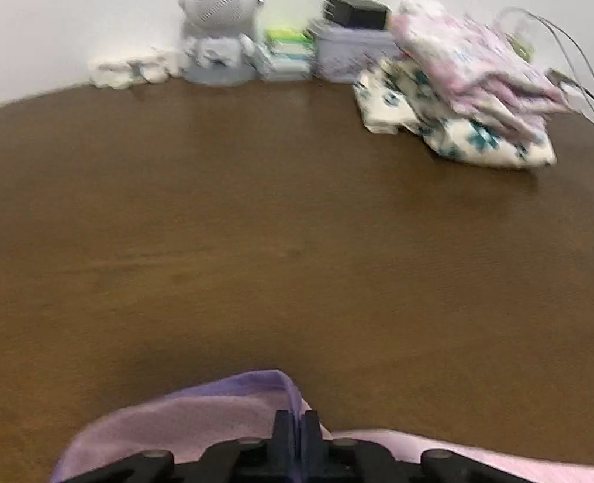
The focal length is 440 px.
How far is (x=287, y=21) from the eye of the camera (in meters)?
0.49

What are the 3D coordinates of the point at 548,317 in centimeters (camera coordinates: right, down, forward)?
(15.7, 4.2, 23.7)

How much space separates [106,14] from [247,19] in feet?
0.55

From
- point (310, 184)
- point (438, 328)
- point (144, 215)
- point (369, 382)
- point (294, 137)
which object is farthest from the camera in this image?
point (294, 137)

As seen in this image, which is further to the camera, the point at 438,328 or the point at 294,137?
the point at 294,137

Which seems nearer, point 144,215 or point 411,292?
point 411,292

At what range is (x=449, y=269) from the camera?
259 mm

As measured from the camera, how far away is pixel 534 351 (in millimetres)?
217

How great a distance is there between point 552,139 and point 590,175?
75 mm

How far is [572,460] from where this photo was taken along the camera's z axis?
166 millimetres

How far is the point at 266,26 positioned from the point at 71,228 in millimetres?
360

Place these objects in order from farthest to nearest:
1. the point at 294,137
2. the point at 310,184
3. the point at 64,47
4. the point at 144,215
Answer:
the point at 64,47
the point at 294,137
the point at 310,184
the point at 144,215

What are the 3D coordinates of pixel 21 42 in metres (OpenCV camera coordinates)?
(-0.324, -0.257, 0.410)

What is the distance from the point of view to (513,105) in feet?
1.07

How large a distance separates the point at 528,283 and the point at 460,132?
14.3 cm

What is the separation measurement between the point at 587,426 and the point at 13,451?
11.43 inches

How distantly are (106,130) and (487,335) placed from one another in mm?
351

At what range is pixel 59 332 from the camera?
0.20 metres

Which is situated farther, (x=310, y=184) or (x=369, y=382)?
(x=310, y=184)

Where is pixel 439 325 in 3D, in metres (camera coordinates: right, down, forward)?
(0.078, 0.044, 0.225)

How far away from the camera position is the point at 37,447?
153mm

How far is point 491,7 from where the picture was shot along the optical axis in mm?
515

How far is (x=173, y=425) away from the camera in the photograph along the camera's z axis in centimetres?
15.8
